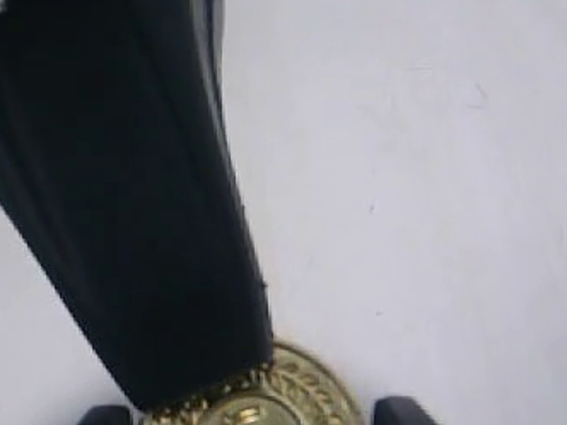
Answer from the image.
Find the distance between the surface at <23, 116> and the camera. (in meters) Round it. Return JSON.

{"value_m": 0.10}

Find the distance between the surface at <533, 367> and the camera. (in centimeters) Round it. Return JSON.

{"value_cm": 33}

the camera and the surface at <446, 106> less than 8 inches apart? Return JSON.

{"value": false}

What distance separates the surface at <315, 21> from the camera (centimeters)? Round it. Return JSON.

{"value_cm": 40}

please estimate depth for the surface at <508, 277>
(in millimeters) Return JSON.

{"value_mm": 351}

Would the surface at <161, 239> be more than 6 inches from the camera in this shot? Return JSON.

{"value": false}

